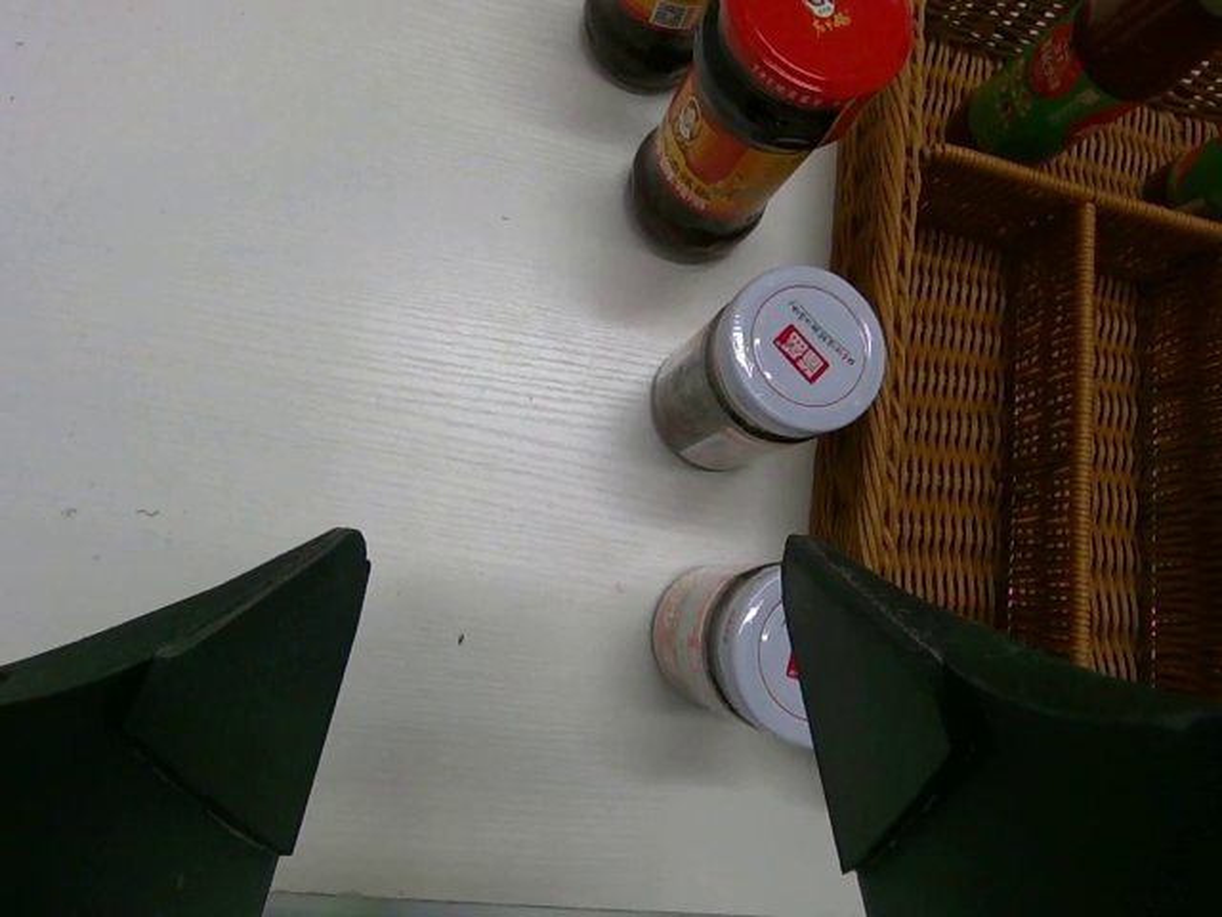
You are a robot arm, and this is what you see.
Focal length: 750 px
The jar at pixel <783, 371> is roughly 55 mm across.
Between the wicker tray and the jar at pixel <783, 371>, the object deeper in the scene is the wicker tray.
